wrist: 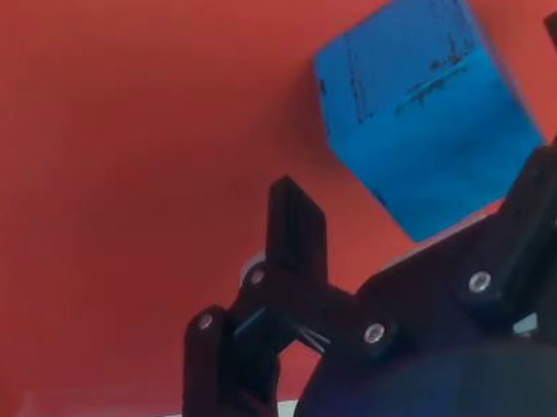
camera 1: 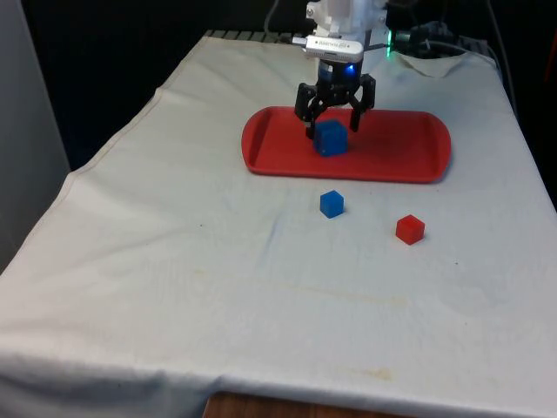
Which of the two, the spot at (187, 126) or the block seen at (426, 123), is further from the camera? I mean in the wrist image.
The spot at (187, 126).
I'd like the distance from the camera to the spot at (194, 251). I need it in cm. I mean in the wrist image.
Around 31.6 cm.
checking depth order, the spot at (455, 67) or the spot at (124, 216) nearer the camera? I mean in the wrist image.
The spot at (455, 67).
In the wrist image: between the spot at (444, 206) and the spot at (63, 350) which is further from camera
The spot at (63, 350).
